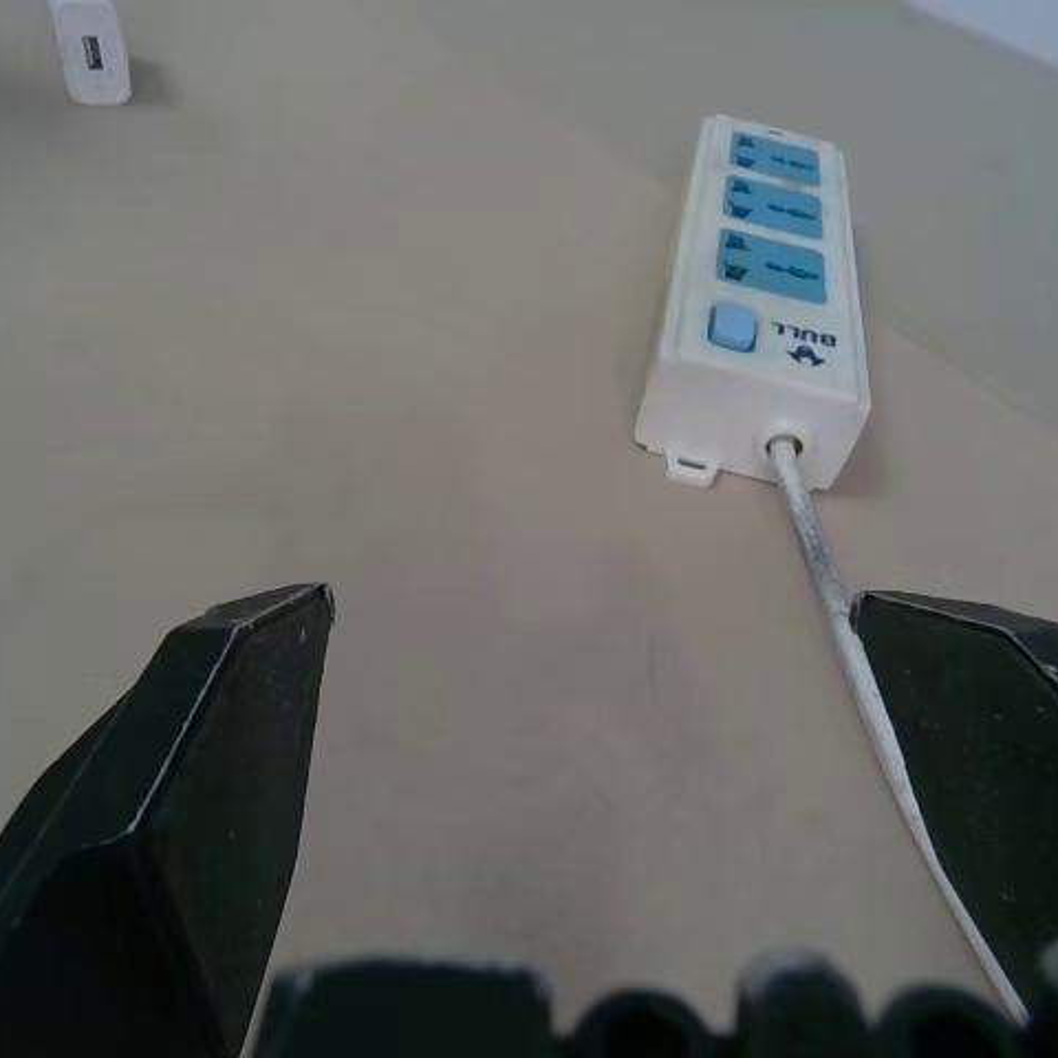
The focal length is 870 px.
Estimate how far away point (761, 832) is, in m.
0.18
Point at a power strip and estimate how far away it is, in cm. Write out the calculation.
Position in the image: (763, 362)
Edge pixels: (668, 291), (860, 331)
Size in pixels = √((860 - 668)² + (331 - 291)²) = 196 px
Real size ≈ 5.5 cm
Distance from the camera = focal length · real size / size in pixels = 870 · 5.5 / 196 = 24.4 cm
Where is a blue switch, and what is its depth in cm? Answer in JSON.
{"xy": [732, 320], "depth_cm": 23.3}
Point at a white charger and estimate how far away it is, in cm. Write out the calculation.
Position in the image: (95, 76)
Edge pixels: (60, 57), (124, 44)
Size in pixels = √((124 - 60)² + (57 - 44)²) = 65 px
Real size ≈ 2.4 cm
Distance from the camera = focal length · real size / size in pixels = 870 · 2.4 / 65 = 32.1 cm
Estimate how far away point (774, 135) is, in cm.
32.5
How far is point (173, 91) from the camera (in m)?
0.36
